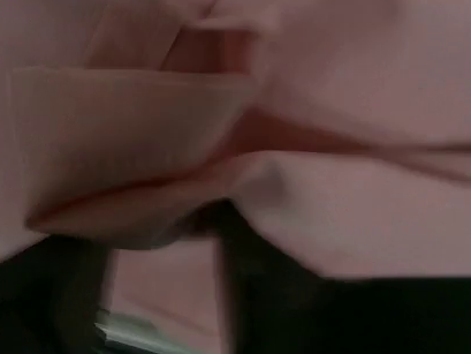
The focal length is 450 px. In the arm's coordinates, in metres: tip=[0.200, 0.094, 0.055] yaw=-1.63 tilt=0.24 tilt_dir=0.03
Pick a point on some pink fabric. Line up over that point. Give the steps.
Pink fabric: at (93, 57)
Where the gripper would land: (162, 207)
Offset right in the image ≈ -0.028 m
Offset up in the image ≈ 0.031 m
Image right, in the arm's axes = (cos(yaw), sin(yaw)) = (cos(-1.63), sin(-1.63)) = (-0.059, -0.998)
Image up, in the arm's axes = (-sin(yaw), cos(yaw)) = (0.998, -0.059)
Move = offset right * image right + offset up * image up = -0.028 * (-0.059, -0.998) + 0.031 * (0.998, -0.059) = (0.033, 0.026) m
Target = tip + move = (0.200, 0.094) + (0.033, 0.026) = (0.233, 0.120) m
Length of the move = sqrt(0.033^2 + 0.026^2) = 0.042 m
Already lined up (within 0.02 m)? 0.042 >= 0.02, so no
